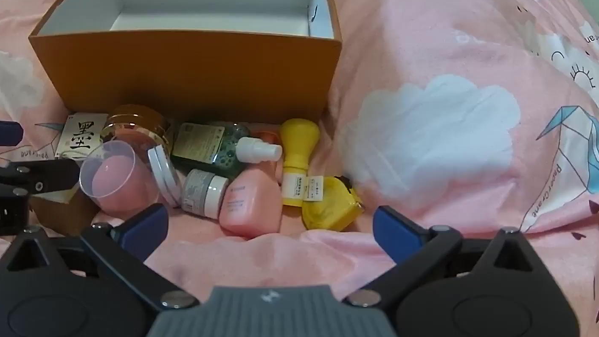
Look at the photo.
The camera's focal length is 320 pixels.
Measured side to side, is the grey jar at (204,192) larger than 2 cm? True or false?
True.
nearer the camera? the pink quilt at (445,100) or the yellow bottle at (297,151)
The pink quilt.
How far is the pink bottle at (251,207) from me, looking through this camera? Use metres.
Roughly 0.255 m.
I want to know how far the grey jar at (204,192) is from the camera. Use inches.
Roughly 10.5 in.
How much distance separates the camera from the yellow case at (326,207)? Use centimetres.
Roughly 27.1 cm.
